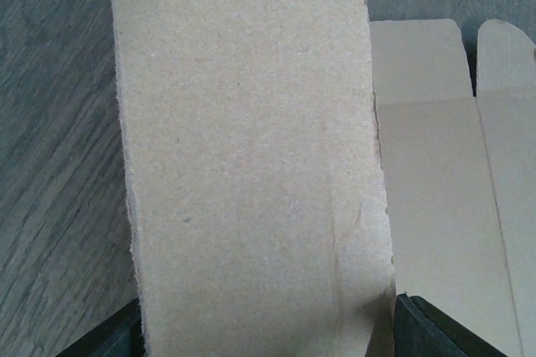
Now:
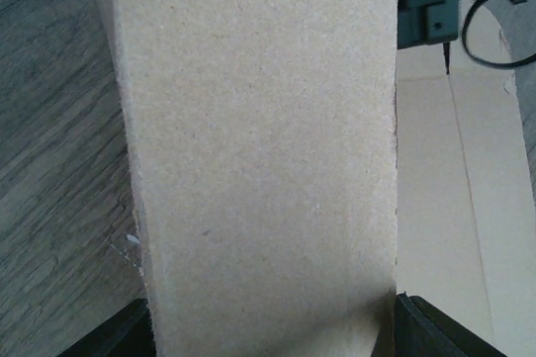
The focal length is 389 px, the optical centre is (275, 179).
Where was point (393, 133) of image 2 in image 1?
moved
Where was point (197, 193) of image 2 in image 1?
moved
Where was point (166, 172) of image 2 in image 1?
moved
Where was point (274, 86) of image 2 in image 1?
moved
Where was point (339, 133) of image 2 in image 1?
moved
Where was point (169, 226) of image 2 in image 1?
moved
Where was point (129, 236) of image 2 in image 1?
out of view
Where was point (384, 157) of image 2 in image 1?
moved
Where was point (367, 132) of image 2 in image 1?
moved
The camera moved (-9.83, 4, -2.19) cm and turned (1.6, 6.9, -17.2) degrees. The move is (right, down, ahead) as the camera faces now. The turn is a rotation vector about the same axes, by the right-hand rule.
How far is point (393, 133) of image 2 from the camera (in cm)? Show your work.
In image 1: it moved, so can't triangulate
Depth ≈ 8.7 cm
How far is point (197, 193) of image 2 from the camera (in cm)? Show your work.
In image 1: it moved, so can't triangulate
Depth ≈ 7.4 cm
